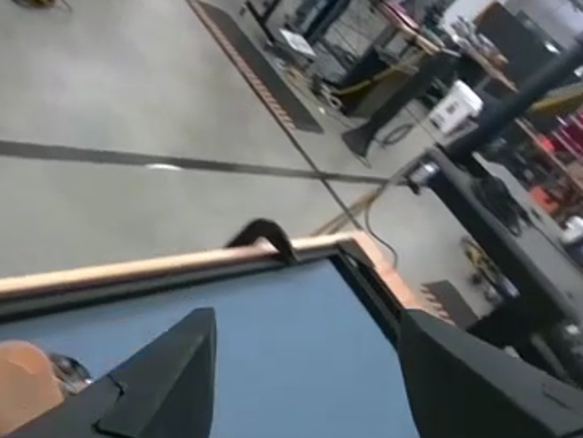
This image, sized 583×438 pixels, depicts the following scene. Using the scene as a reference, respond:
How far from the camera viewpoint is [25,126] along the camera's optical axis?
6.049ft

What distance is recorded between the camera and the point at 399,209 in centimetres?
380.5

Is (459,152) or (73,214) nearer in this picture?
(459,152)

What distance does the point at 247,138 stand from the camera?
3001 mm

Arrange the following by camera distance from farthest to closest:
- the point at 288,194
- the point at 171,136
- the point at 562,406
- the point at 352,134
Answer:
1. the point at 352,134
2. the point at 288,194
3. the point at 171,136
4. the point at 562,406

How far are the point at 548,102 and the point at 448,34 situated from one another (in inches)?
162.83

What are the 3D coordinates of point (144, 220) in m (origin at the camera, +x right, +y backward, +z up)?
(-0.551, -1.925, -0.007)

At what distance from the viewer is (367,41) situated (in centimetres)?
476.9

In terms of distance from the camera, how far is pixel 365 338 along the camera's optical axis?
2.353ft

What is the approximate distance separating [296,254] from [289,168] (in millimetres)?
2415

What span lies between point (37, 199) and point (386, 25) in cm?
374.8

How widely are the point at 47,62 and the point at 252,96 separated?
4.905 feet

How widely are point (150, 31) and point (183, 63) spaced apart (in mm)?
281

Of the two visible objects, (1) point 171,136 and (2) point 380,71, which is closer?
(1) point 171,136

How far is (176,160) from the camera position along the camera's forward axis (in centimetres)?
235.5

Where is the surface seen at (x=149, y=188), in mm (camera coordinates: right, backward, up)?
(-574, -2077, 122)

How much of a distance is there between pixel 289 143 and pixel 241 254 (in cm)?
277.0

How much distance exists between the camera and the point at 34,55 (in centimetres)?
217.3

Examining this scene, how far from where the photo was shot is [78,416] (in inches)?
2.36

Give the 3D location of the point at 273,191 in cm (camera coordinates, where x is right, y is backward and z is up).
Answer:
(-9.9, -276.1, 14.2)

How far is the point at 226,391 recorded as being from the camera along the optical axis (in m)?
0.491

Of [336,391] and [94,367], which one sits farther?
[336,391]

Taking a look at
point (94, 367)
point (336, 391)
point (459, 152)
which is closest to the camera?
point (94, 367)
